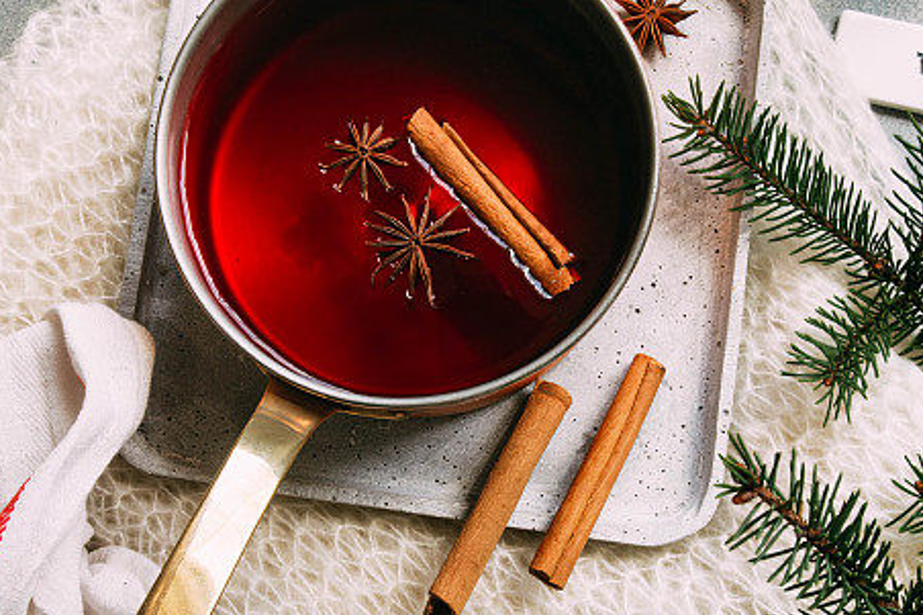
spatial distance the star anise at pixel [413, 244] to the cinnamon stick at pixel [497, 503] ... 0.083 m.
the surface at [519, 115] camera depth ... 0.415 m.
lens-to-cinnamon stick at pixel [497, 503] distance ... 0.419 m.
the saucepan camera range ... 0.404 m.
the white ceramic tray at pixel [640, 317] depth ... 0.437 m.
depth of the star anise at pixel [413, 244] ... 0.405 m.
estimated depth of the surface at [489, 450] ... 0.431 m.
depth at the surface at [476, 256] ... 0.408 m.
